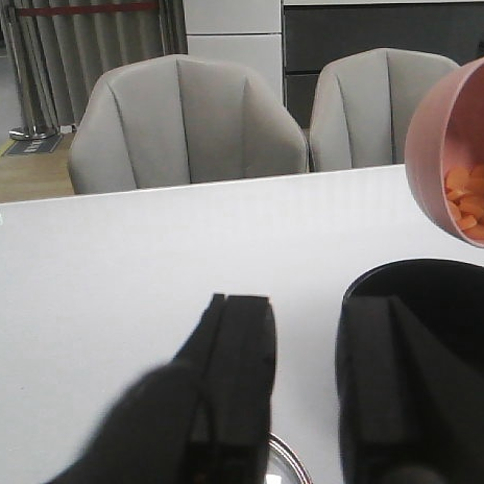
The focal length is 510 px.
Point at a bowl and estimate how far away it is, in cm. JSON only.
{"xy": [463, 137], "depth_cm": 40.5}
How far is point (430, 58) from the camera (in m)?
1.256
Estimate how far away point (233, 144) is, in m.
1.143
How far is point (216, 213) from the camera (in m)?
0.782
